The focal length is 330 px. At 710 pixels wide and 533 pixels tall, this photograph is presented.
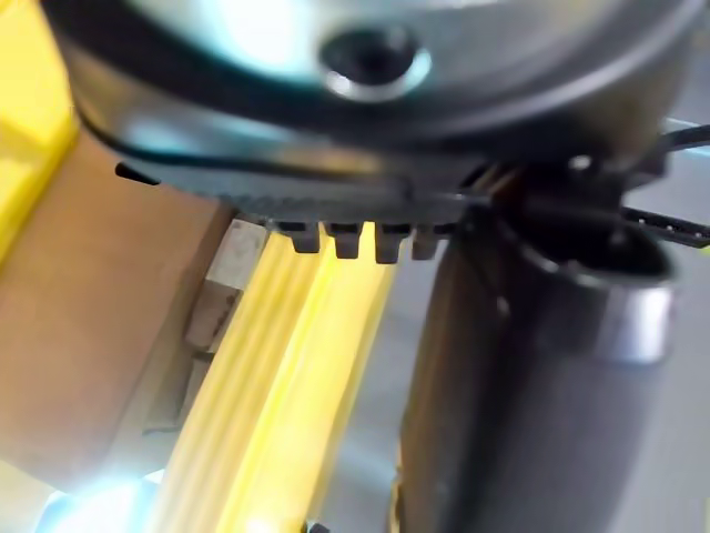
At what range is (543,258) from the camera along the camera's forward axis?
0.147 feet

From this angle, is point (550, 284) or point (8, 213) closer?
point (550, 284)

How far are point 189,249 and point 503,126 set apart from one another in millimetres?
473

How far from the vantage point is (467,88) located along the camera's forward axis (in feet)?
0.150

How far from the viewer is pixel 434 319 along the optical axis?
0.065m

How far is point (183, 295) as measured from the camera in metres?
0.423

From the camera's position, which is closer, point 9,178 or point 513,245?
point 513,245

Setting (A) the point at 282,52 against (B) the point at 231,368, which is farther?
(B) the point at 231,368

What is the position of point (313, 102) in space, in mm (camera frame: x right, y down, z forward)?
(-8, -27, 48)

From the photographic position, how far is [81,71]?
1.83 inches

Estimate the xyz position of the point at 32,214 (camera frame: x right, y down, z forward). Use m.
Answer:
(-0.511, -0.107, 0.493)

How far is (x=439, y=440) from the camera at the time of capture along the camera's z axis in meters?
0.060

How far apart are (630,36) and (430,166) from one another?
0.029 metres

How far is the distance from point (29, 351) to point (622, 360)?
655mm

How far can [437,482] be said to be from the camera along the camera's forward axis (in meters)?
0.061

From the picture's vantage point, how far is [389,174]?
5.7 cm

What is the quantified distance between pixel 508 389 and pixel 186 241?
0.485 meters

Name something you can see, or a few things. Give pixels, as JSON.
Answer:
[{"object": "shelf", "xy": [295, 372]}, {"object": "brown board", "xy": [93, 334]}]
